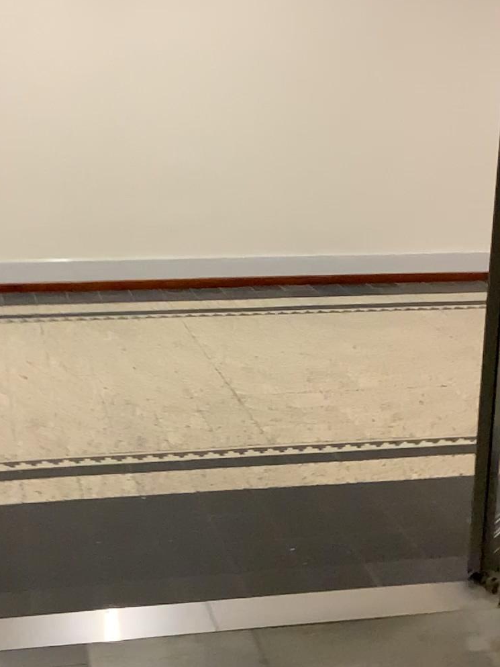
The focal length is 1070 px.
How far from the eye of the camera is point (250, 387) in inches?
190

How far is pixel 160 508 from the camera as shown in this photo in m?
3.63

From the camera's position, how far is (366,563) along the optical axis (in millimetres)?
3324

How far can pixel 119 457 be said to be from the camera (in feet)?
13.1

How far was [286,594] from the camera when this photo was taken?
3105 millimetres
